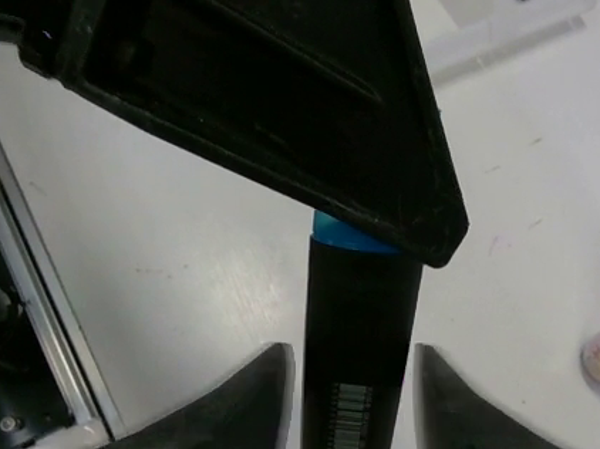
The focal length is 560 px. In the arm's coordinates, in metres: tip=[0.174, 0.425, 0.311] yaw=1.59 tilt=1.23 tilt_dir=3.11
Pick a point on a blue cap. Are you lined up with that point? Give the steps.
Blue cap: pixel (343, 235)
Where the gripper would land if lowered vertically: (350, 357)
Offset right in the image: about -0.004 m
Offset up in the image: about 0.025 m
Image right, in the arm's axes = (cos(yaw), sin(yaw)) = (cos(1.59), sin(1.59)) = (-0.019, 1.000)
Image up, in the arm's axes = (-sin(yaw), cos(yaw)) = (-1.000, -0.019)
Move = offset right * image right + offset up * image up = -0.004 * (-0.019, 1.000) + 0.025 * (-1.000, -0.019) = (-0.025, -0.004) m
Target = tip + move = (0.174, 0.425) + (-0.025, -0.004) = (0.149, 0.421) m
Distance to move = sqrt((-0.025)^2 + (-0.004)^2) = 0.025 m
Lined up (within 0.02 m)? 0.025 >= 0.02, so no
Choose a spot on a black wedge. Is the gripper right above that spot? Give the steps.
Black wedge: pixel (260, 90)
Where the gripper would land if lowered vertically: (350, 357)
Offset right in the image: about -0.023 m
Offset up in the image: about 0.043 m
Image right, in the arm's axes = (cos(yaw), sin(yaw)) = (cos(1.59), sin(1.59)) = (-0.019, 1.000)
Image up, in the arm's axes = (-sin(yaw), cos(yaw)) = (-1.000, -0.019)
Move = offset right * image right + offset up * image up = -0.023 * (-0.019, 1.000) + 0.043 * (-1.000, -0.019) = (-0.043, -0.024) m
Target = tip + move = (0.174, 0.425) + (-0.043, -0.024) = (0.131, 0.401) m
Distance to move = sqrt((-0.043)^2 + (-0.024)^2) = 0.049 m
Lined up (within 0.02 m)? 0.049 >= 0.02, so no
